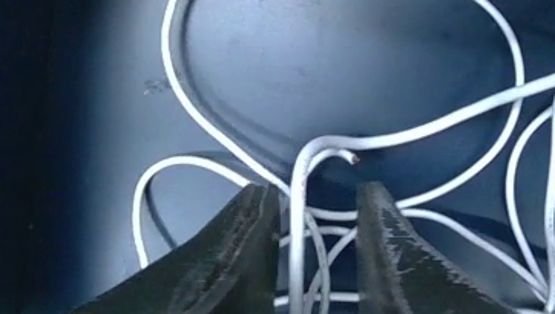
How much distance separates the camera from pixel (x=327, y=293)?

About 17 cm.

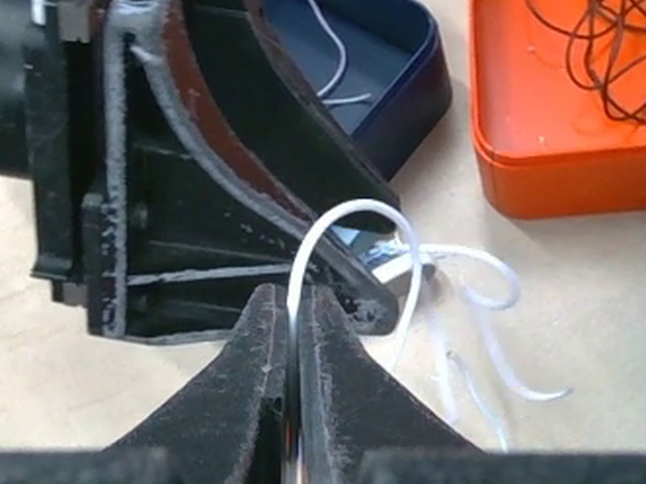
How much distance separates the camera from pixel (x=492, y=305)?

About 40 cm.

